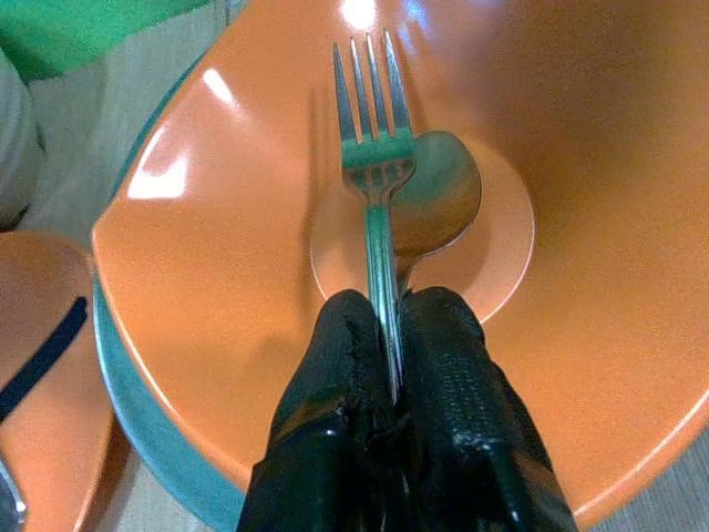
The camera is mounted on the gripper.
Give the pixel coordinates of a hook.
not in view

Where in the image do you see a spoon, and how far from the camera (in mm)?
(438, 200), 151 mm

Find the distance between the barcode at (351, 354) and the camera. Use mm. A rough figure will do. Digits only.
not in view

